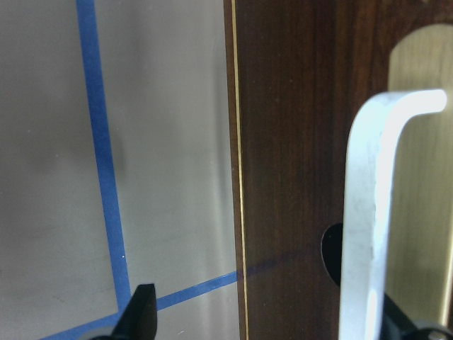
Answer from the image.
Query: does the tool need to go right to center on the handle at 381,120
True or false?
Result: True.
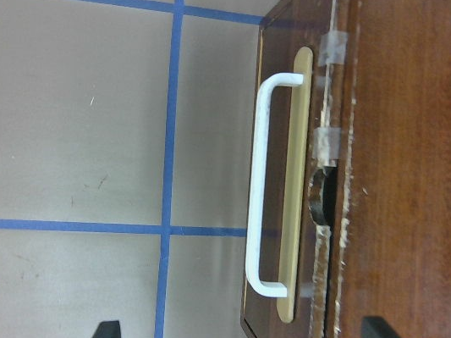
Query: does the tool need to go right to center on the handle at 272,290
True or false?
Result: True.
